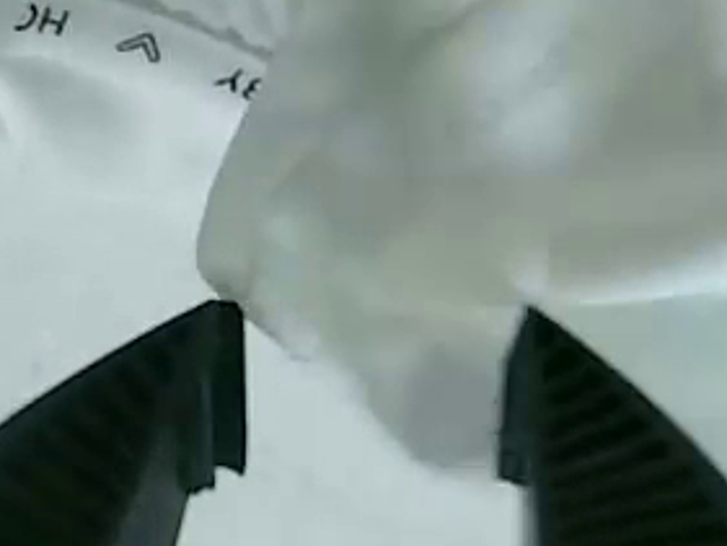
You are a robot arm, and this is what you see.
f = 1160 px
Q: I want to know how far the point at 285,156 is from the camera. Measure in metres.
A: 0.141 m
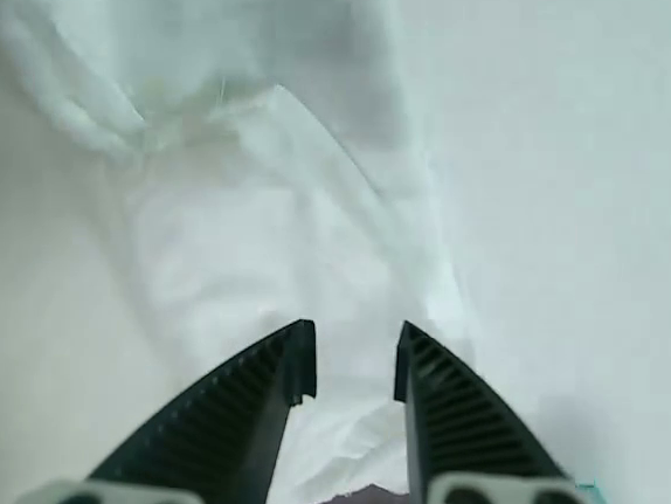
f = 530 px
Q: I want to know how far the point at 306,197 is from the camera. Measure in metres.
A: 0.194 m
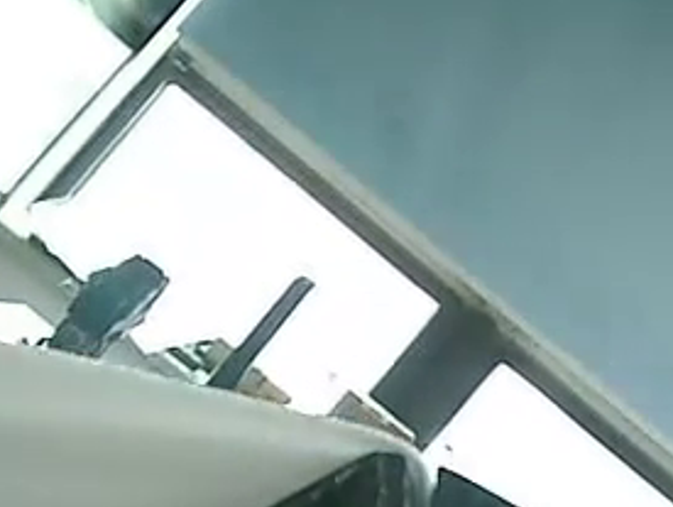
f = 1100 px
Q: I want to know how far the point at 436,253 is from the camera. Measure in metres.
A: 2.364 m
